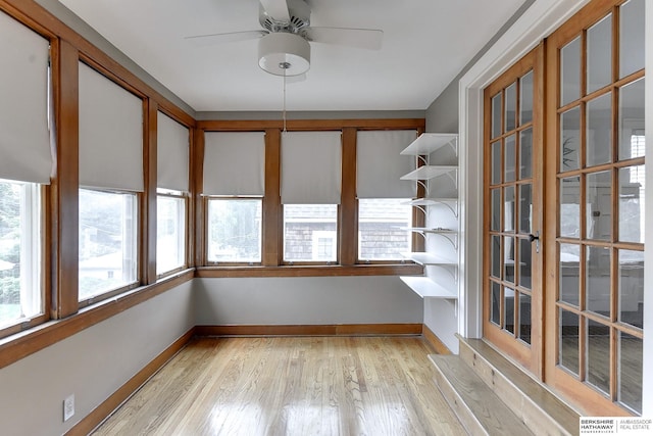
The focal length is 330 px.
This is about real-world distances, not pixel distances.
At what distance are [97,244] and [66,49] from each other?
1.24m

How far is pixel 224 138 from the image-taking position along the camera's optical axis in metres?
3.78

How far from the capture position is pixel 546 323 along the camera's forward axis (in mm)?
1839

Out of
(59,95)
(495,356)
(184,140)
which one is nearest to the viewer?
(59,95)

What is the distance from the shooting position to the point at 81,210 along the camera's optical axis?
2.15 metres

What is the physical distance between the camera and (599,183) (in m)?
1.51

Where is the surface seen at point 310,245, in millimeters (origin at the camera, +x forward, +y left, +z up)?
(3844, 184, -320)

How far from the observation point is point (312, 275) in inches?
148

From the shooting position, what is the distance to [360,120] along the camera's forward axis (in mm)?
3730

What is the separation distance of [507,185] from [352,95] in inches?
67.9

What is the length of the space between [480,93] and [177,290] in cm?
325

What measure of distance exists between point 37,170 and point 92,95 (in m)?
0.69

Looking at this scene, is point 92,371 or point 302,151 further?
point 302,151

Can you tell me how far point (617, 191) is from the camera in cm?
141

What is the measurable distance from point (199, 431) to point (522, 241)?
2.37m

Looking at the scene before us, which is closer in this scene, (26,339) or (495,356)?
(26,339)

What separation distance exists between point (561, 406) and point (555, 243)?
81cm

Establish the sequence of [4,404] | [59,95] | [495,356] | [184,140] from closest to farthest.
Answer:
[4,404] < [59,95] < [495,356] < [184,140]

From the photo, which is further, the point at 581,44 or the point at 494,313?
the point at 494,313

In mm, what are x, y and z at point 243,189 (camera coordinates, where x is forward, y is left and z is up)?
(3754, 945, 325)

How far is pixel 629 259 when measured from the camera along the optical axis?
1.35 m

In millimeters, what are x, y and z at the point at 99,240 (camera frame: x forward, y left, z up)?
(2350, 1614, -160)

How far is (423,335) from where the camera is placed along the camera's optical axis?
3697 millimetres
